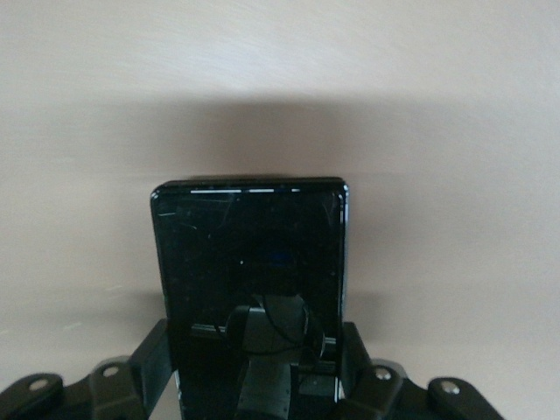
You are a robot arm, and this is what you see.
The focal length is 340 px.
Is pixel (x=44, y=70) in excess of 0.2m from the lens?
No.

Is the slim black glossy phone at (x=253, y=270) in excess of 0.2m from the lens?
No.

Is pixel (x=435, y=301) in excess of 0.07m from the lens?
Yes.

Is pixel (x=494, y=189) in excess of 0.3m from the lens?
No.

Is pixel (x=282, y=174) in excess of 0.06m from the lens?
Yes.

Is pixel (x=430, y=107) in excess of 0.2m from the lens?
No.

